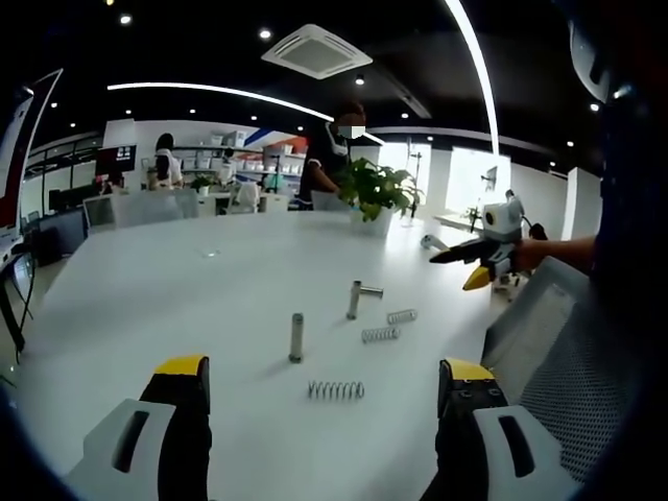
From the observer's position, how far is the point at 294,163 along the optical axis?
5.140 metres

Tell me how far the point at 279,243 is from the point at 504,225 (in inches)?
23.48

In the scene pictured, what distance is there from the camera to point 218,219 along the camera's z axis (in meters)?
0.986

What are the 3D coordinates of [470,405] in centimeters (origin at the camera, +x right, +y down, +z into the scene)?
(5.2, 5.4, 5.5)

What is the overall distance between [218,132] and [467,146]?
6.135 meters

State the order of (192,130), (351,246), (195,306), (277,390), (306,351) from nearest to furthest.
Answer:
(277,390)
(306,351)
(195,306)
(351,246)
(192,130)

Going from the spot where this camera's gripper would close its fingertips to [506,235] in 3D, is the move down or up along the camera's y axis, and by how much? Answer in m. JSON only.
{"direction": "up", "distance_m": 0.097}

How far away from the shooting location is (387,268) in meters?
0.547

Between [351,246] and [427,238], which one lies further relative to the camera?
[427,238]

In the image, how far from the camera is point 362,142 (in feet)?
18.851

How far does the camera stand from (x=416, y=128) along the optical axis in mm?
4520

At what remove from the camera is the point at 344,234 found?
2.932 feet

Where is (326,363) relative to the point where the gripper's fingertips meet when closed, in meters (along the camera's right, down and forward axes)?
(-0.007, 0.058, 0.111)

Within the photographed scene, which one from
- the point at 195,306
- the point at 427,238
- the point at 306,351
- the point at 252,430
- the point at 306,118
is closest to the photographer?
the point at 252,430

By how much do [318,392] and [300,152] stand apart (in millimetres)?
6070

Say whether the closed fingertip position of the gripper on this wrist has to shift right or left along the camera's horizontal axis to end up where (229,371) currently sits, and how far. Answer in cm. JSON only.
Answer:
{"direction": "left", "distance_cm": 10.8}

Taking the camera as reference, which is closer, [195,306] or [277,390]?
[277,390]

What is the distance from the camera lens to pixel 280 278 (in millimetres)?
430

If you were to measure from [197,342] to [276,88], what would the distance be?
16.020 feet

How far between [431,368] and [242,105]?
6177mm

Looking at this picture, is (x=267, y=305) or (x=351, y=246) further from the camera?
(x=351, y=246)

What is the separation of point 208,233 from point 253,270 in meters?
0.411

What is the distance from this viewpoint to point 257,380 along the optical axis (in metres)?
0.189

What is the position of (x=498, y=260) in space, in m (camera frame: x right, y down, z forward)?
(0.260, 0.003, 0.267)

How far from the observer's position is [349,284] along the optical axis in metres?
0.438

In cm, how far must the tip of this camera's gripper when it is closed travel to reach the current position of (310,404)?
9.5

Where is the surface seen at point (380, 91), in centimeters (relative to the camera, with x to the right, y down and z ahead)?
(100.7, -328.2, 334.4)
